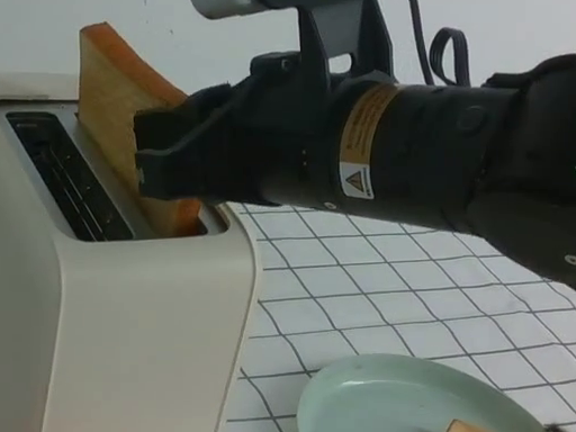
1. Tell me how far into the scene the spot at (550,153) sits, measured from the camera.
about 357 millimetres
2. Tell me by how much the spot at (541,356) is farther from the camera than the spot at (74,420).
about 309 millimetres
3. What's the distance to the spot at (428,254) from the camera position?
about 912 millimetres
4. Based on this photo, what's the distance between the spot at (550,153) and the spot at (74,420)?
about 275 millimetres
5. Tell me the distance from the viewpoint to the spot at (512,330).
about 836 millimetres
6. the depth at the spot at (574,344)?
about 844 millimetres
7. Where along the depth axis is the spot at (423,315), counting from the camera?
about 819 millimetres
